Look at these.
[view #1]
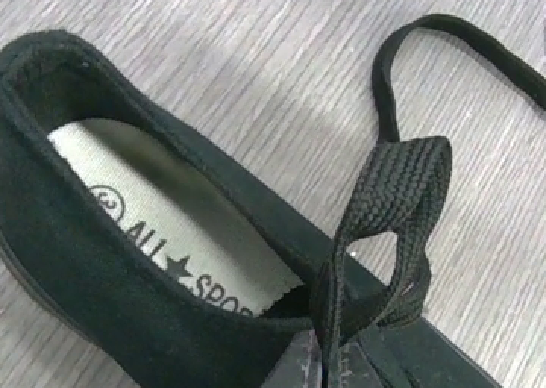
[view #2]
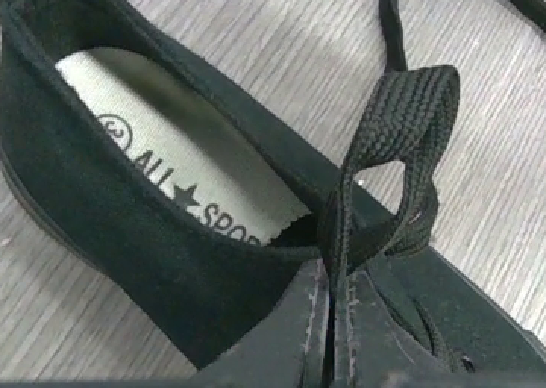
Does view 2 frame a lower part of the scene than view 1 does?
Yes
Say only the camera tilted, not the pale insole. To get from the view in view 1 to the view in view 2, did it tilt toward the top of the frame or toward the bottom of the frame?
Toward the bottom of the frame
